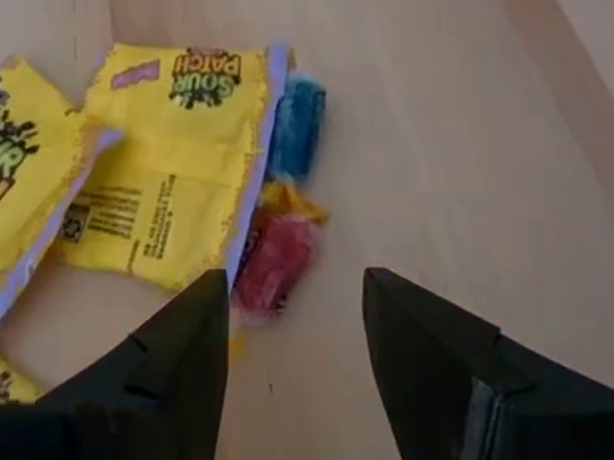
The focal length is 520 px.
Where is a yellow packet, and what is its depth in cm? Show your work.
Position in the image: (159, 214)
Edge pixels: (142, 278), (194, 48)
Apparent size = √((194 − 142)² + (278 − 48)²) = 236 px
True size ≈ 7.5 cm
Distance from the camera = focal length × true size / apparent size = 520 × 7.5 / 236 = 16.5 cm
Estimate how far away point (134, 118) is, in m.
0.168
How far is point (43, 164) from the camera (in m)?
0.165
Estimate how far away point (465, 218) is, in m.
0.146
